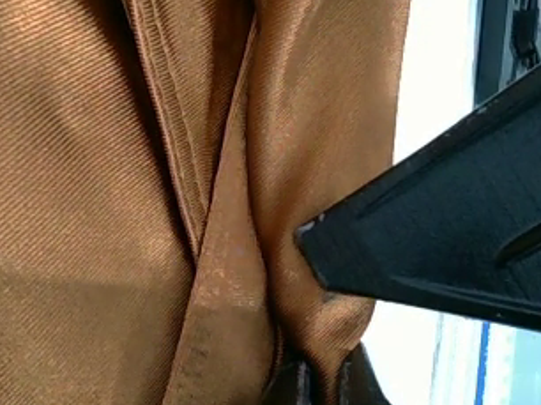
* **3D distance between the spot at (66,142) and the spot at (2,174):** 1.1 centimeters
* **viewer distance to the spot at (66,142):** 9.9 centimeters
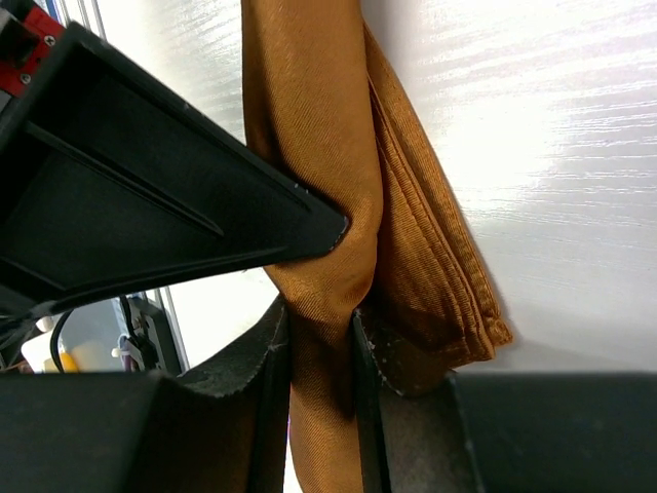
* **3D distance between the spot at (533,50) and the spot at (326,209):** 6.1 centimeters
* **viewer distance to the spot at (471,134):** 10.1 centimeters
